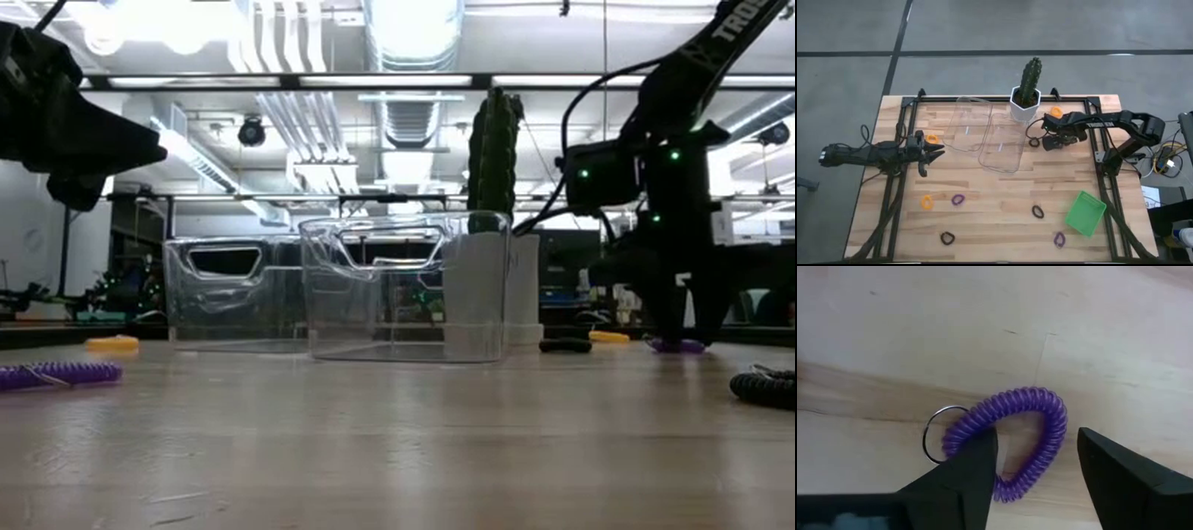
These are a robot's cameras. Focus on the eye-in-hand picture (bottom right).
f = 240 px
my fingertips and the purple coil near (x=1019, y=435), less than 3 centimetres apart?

yes

